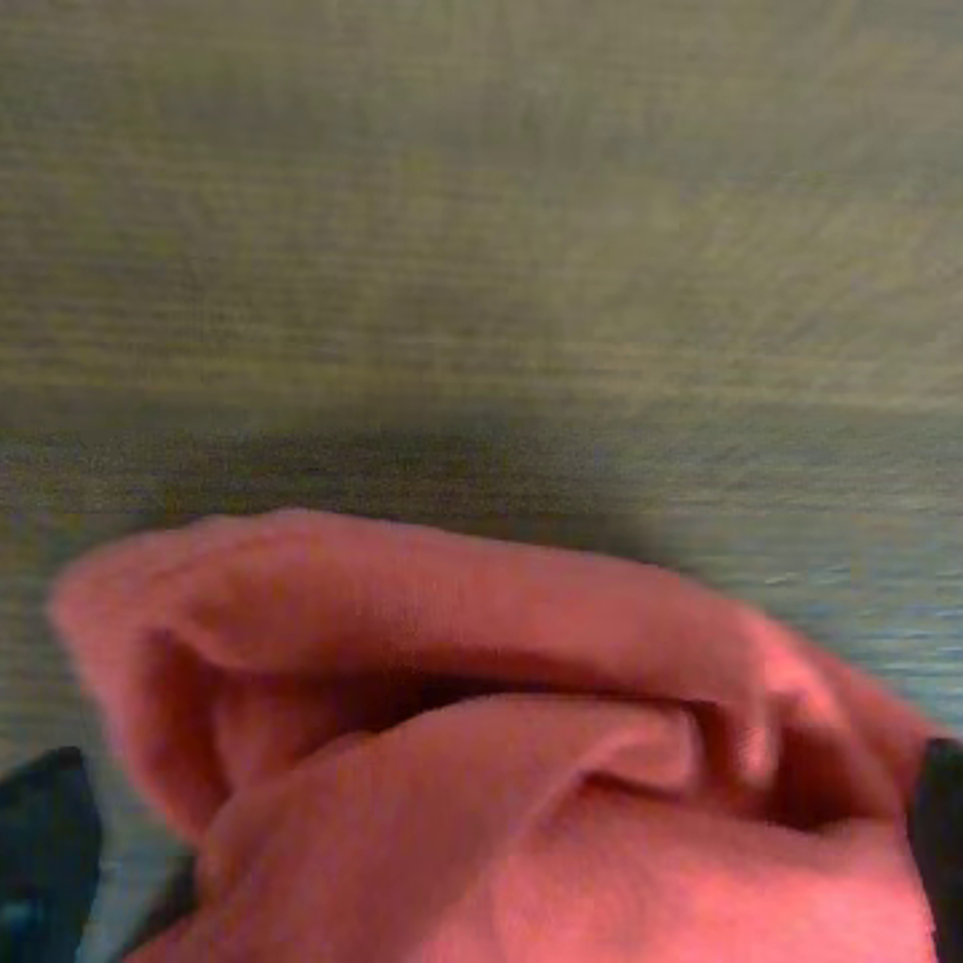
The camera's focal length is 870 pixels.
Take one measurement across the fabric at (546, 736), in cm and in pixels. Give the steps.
True size: about 12.8 cm
Edges: (111, 736), (929, 736)
Size in the image = 929 - 111 = 818 px
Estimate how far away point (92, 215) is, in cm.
14.4
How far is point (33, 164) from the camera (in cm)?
14.3
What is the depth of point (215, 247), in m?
0.145
